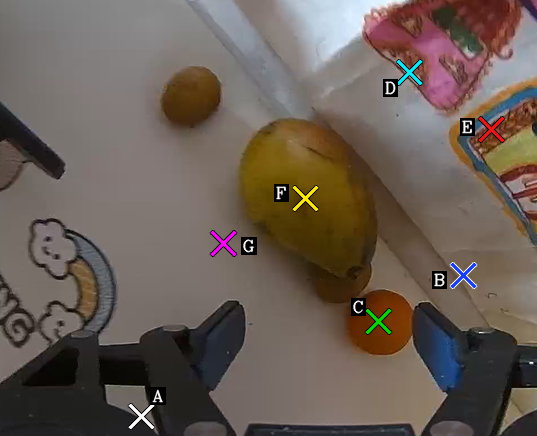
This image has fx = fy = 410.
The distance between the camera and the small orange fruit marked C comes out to 19.2 centimetres.
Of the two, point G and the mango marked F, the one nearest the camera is the mango marked F.
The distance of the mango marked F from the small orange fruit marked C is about 7.5 centimetres.
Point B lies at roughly 19.9 centimetres from the camera.
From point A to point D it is 16.8 centimetres.
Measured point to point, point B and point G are 12.1 centimetres apart.
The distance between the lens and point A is 14.6 centimetres.
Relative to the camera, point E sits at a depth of 13.8 centimetres.
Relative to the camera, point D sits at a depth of 14.7 centimetres.
